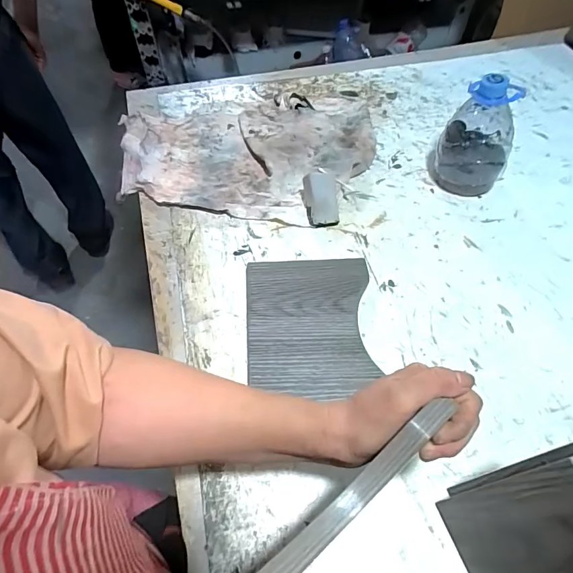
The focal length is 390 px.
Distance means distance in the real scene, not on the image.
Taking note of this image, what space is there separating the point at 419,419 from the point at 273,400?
0.10 m

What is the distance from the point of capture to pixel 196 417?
0.28 m

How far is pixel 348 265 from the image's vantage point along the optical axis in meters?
0.48

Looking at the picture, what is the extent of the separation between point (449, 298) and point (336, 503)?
0.31 metres

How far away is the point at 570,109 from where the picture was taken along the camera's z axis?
2.305ft

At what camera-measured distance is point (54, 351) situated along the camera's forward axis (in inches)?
9.60

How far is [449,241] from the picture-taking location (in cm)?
52.9

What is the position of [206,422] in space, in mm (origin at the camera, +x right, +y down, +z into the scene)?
(-56, 96, 278)

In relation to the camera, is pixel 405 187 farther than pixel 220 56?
No

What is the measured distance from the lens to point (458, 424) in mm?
264

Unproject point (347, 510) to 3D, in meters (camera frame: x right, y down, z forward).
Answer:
(0.037, 0.137, 0.242)

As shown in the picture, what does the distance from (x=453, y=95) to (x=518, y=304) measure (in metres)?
0.44

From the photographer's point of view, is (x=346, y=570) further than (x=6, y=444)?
Yes

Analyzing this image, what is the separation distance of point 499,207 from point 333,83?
38.7cm

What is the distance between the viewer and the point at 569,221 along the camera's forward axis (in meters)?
0.56

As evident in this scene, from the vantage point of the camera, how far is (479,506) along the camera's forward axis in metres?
0.31

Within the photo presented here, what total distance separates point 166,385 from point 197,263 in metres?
0.24

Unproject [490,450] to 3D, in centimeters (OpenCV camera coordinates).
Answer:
(19.9, 16.0, 38.3)

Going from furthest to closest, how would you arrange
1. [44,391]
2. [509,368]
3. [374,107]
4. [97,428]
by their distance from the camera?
[374,107] → [509,368] → [97,428] → [44,391]

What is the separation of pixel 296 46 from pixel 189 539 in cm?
180.5

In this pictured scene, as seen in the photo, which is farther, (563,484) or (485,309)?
(485,309)

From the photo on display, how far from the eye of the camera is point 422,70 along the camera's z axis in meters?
0.76

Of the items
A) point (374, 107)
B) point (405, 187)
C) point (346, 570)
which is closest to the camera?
point (346, 570)
